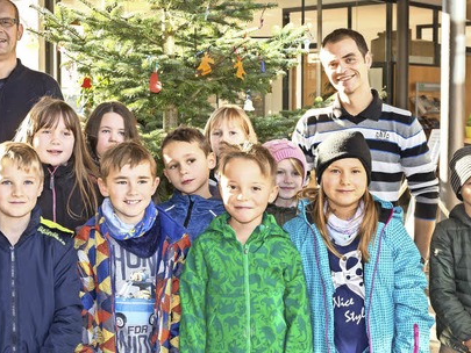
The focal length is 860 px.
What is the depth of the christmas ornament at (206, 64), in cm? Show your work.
Endpoints: (209, 54), (200, 75)
True size ≈ 17.9 cm
Size in the image = √((209 - 200)² + (75 - 54)²) = 23 px
Depth = focal length × true size / size in the image = 860 × 17.9 / 23 = 669.3 cm
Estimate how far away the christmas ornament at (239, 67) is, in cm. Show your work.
Endpoints: (237, 56), (243, 78)
True size ≈ 18.1 cm
Size in the image = √((243 - 237)² + (78 - 56)²) = 23 px
Depth = focal length × true size / size in the image = 860 × 18.1 / 23 = 676.8 cm
